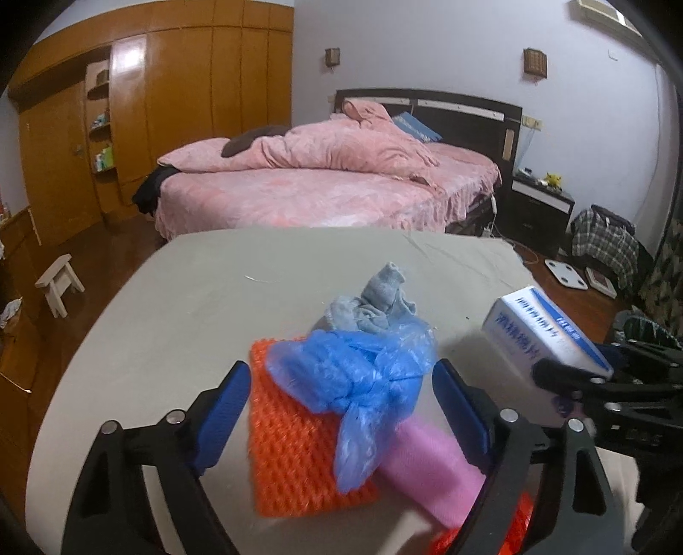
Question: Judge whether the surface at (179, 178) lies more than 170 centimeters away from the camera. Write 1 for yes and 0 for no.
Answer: 0

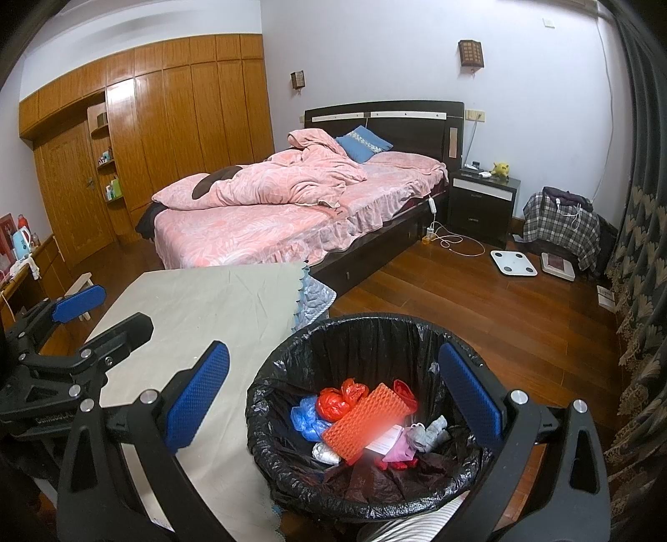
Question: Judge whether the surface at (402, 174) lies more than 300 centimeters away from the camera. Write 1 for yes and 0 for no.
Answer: 0

